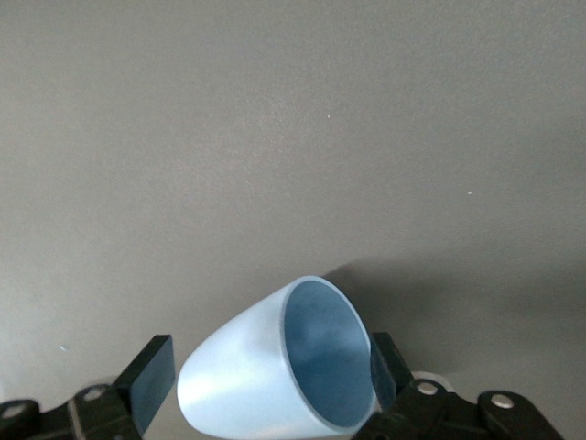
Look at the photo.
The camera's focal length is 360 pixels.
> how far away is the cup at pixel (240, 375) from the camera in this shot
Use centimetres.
16.7 cm.
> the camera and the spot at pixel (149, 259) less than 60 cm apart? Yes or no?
Yes.
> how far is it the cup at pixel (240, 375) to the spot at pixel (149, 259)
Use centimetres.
14.6 cm.
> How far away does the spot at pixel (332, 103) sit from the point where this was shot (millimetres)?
198 mm.
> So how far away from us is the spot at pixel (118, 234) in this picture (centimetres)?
28.3 cm.
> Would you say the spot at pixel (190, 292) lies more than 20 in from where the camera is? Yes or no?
No.
